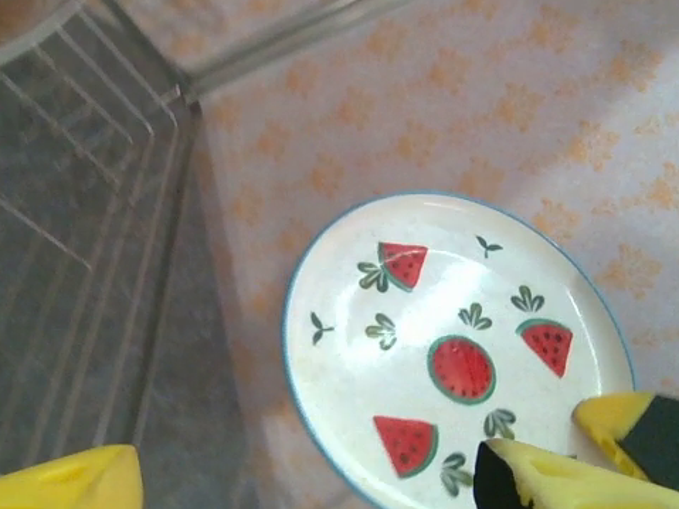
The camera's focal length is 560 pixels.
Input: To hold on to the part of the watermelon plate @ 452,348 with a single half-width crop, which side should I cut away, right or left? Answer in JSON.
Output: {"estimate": "left"}
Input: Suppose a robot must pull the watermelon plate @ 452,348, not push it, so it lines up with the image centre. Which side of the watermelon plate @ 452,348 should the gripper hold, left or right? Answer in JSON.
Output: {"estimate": "left"}
